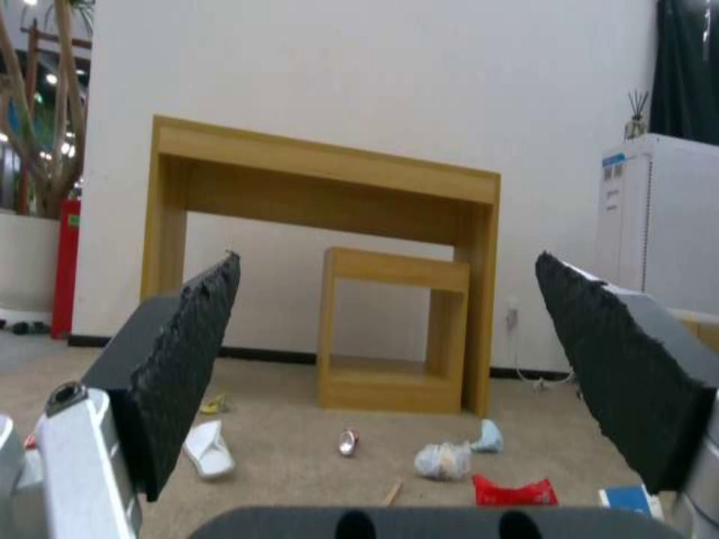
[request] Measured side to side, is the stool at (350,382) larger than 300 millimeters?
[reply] Yes.
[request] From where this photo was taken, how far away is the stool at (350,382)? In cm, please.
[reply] About 140.2 centimeters.
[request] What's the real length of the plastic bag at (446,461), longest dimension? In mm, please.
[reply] About 152 millimeters.
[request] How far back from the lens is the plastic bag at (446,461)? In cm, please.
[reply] About 97.8 centimeters.
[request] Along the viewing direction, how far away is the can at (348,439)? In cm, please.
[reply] About 106.6 centimeters.
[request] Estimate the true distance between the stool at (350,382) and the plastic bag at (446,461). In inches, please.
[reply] About 19.9 inches.
